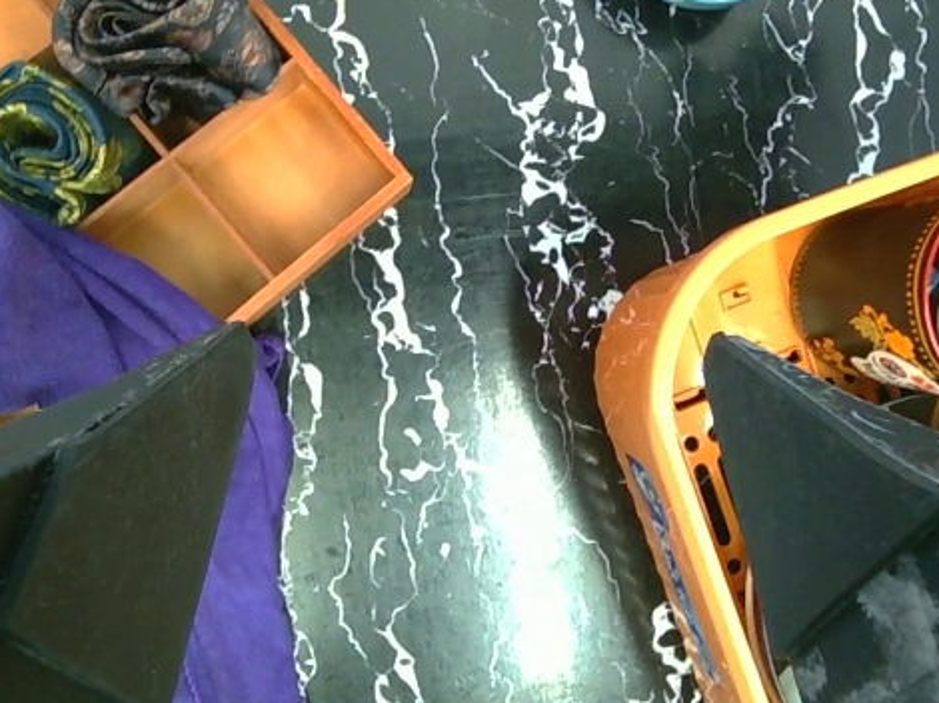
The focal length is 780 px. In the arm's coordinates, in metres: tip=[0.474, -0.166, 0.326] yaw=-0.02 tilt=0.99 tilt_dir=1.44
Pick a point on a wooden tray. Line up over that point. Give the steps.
Wooden tray: at (252, 196)
Spot straight below the gripper: (397, 340)
Offset right in the image ≈ -0.086 m
Offset up in the image ≈ 0.080 m
Image right, in the arm's axes = (cos(yaw), sin(yaw)) = (cos(-0.02), sin(-0.02)) = (1.000, -0.020)
Image up, in the arm's axes = (-sin(yaw), cos(yaw)) = (0.020, 1.000)
Move = offset right × image right + offset up × image up = -0.086 × (1.000, -0.020) + 0.080 × (0.020, 1.000) = (-0.084, 0.082) m
Target = tip + move = (0.474, -0.166) + (-0.084, 0.082) = (0.390, -0.084) m
Distance to move = √((-0.084)² + 0.082²) = 0.117 m
Lined up before the move (within 0.02 m)? 0.117 ≥ 0.02, so no
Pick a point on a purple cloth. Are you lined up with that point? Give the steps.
Purple cloth: at (56, 312)
Spot straight below the gripper: (397, 340)
Offset right in the image ≈ -0.157 m
Offset up in the image ≈ 0.011 m
Image right, in the arm's axes = (cos(yaw), sin(yaw)) = (cos(-0.02), sin(-0.02)) = (1.000, -0.020)
Image up, in the arm's axes = (-sin(yaw), cos(yaw)) = (0.020, 1.000)
Move = offset right × image right + offset up × image up = -0.157 × (1.000, -0.020) + 0.011 × (0.020, 1.000) = (-0.157, 0.014) m
Target = tip + move = (0.474, -0.166) + (-0.157, 0.014) = (0.317, -0.152) m
Distance to move = √((-0.157)² + 0.014²) = 0.158 m
Lined up (within 0.02 m)? 0.158 ≥ 0.02, so no
